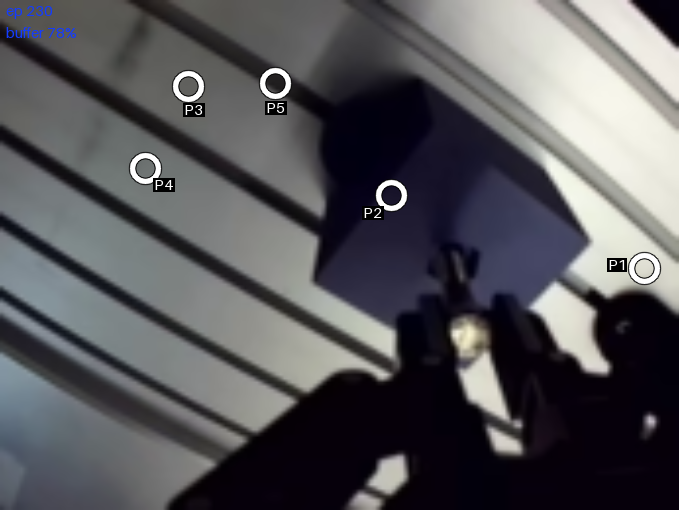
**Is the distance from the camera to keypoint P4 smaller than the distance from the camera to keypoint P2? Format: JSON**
{"value": false}

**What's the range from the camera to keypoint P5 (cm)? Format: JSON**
{"value_cm": 26.2}

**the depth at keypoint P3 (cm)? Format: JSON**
{"value_cm": 25.9}

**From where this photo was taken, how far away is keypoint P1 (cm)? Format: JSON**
{"value_cm": 29.0}

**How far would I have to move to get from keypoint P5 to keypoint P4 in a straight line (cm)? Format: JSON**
{"value_cm": 7.6}

